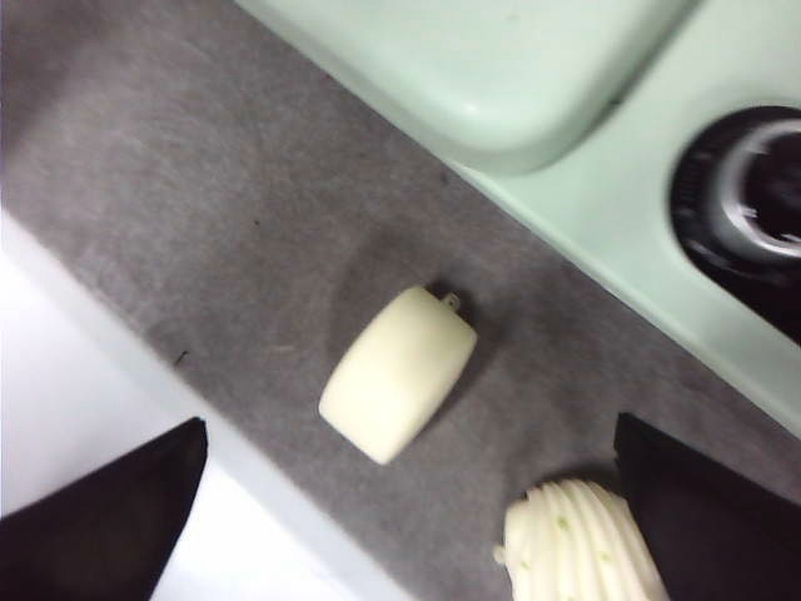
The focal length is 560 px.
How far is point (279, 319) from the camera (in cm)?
24.9
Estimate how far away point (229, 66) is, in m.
0.256
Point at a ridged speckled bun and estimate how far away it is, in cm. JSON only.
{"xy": [578, 544], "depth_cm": 18.9}
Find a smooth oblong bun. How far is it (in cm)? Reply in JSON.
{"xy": [397, 371], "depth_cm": 19.2}
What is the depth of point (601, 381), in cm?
21.7
